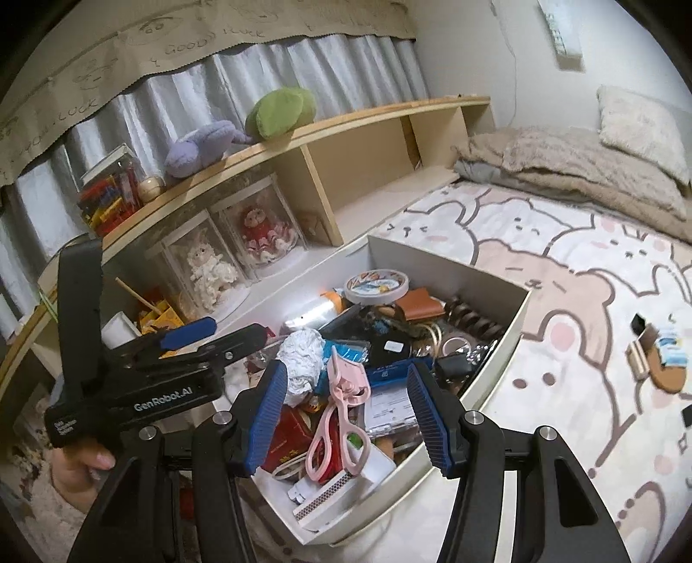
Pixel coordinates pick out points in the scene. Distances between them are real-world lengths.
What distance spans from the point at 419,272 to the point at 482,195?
0.511m

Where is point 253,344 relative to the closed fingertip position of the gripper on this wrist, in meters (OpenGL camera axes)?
(-0.065, 0.006, -0.041)

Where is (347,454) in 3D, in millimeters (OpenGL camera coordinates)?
(-1, -117, -177)

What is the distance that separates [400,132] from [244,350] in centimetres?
108.1

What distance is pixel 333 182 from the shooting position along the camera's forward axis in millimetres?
825

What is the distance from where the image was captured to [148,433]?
63mm

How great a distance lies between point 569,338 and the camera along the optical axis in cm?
29.0

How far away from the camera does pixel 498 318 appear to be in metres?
0.283

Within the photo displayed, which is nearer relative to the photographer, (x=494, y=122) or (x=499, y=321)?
(x=499, y=321)

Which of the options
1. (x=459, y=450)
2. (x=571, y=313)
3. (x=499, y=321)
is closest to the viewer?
(x=459, y=450)

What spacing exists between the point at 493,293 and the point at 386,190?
703 mm

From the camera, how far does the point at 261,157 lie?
1.400ft

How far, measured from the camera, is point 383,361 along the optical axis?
0.263 meters

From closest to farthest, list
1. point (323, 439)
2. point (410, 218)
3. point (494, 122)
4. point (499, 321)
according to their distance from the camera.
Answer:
point (323, 439) → point (499, 321) → point (410, 218) → point (494, 122)

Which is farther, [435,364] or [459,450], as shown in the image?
[435,364]

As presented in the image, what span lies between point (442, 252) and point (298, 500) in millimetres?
502

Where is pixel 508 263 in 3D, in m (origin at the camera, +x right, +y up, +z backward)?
(0.313, 0.068, -0.453)

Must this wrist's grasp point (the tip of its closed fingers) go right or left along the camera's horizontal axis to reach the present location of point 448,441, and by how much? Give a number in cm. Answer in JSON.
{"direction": "right", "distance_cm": 3.0}

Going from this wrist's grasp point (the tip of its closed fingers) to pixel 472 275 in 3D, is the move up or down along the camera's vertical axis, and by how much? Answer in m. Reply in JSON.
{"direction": "up", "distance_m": 0.063}

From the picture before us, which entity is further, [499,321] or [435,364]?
[499,321]

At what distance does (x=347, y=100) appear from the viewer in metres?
0.788

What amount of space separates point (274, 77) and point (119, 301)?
2.675 ft

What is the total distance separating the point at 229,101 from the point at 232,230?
0.440 meters

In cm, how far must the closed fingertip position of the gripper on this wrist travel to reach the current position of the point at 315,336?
14.4

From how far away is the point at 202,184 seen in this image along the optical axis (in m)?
0.379

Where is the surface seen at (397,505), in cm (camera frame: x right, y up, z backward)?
(4.9, -20.5, -20.3)

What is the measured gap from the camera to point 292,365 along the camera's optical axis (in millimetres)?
231
